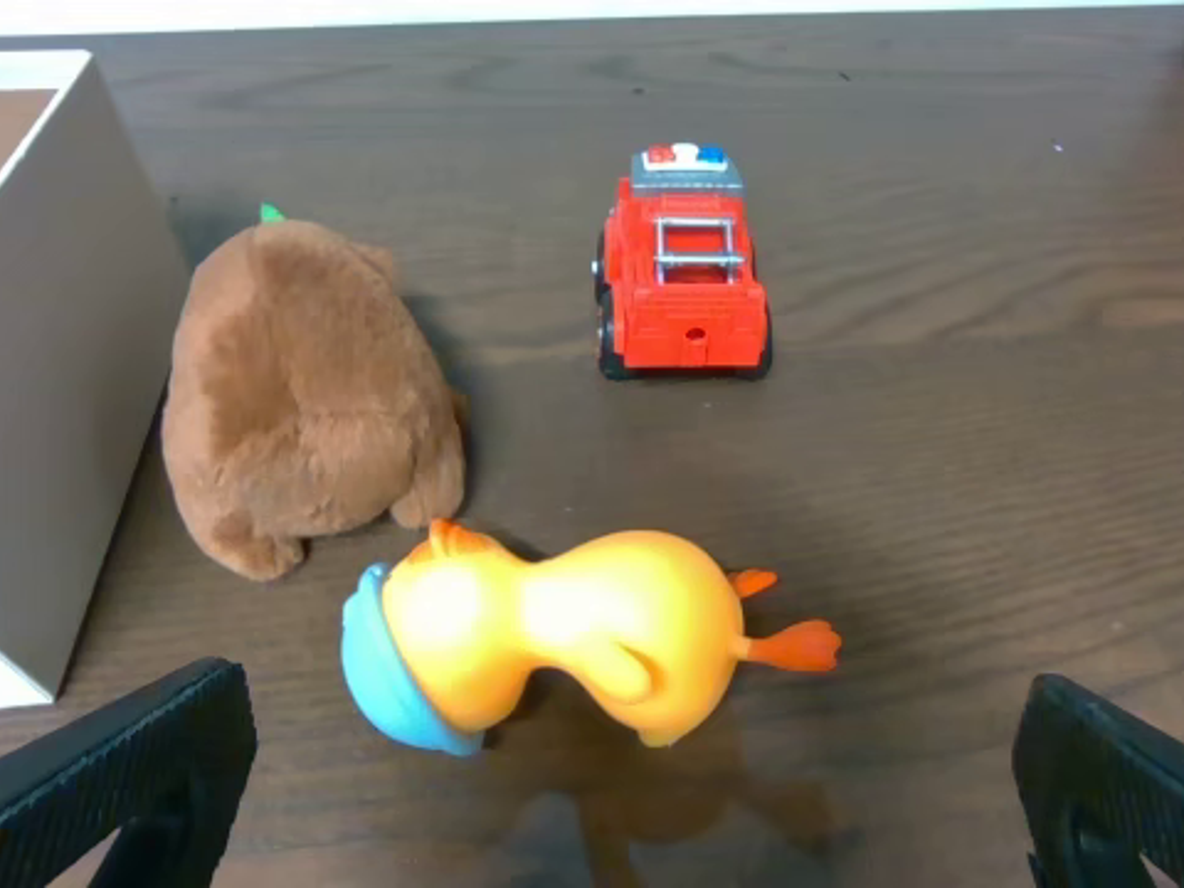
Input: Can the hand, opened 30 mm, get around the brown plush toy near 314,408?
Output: no
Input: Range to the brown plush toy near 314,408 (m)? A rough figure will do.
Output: 0.22 m
